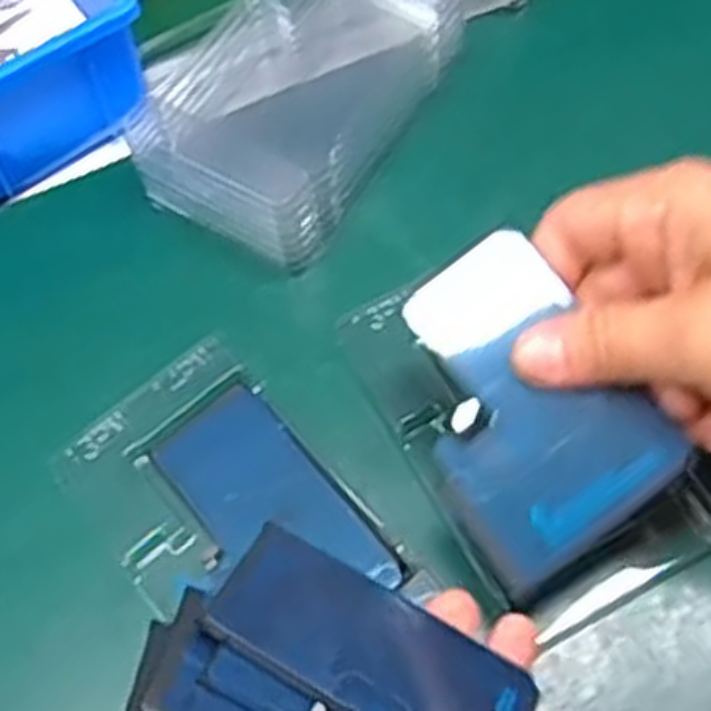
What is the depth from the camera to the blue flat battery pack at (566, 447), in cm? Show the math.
Edges: (419, 287), (612, 537)
True span across the line of sight: about 9.3 cm
Apparent span = sqrt((612 - 419)^2 + (537 - 287)^2) = 316 px
Focal length: about 1110 px
Distance = focal length * true span / apparent span = 1110 * 9.3 / 316 = 32.7 cm
